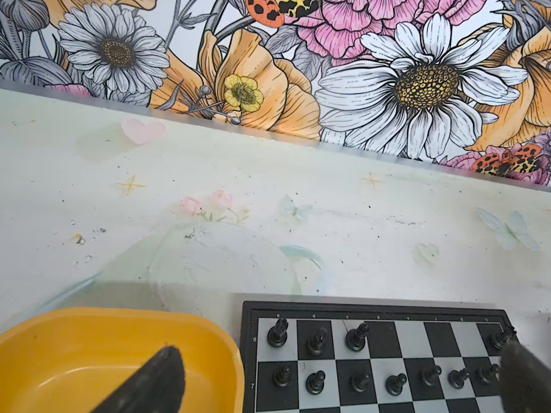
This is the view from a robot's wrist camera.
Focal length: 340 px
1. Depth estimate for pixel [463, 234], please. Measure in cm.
around 48.3 centimetres
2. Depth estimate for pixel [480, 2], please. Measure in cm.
around 40.0 centimetres
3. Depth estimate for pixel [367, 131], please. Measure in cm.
around 56.7 centimetres
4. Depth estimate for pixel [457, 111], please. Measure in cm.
around 52.5 centimetres
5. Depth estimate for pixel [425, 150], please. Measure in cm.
around 59.0 centimetres
